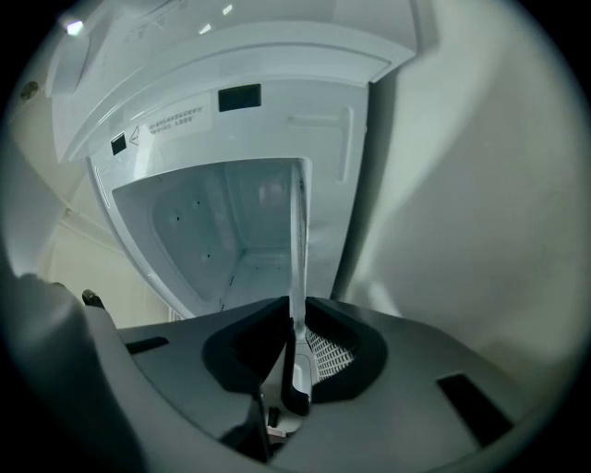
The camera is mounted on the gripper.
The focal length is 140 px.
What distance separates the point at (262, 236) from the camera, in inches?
I'd say 16.2 inches.
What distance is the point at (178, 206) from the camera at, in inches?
It's about 7.4 inches away.
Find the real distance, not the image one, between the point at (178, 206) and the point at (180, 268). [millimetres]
Roughly 101 millimetres.
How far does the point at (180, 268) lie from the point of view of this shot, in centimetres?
Roughly 17.1 centimetres.
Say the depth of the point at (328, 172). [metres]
I'd estimate 0.073 metres.
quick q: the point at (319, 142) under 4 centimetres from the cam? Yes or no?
no
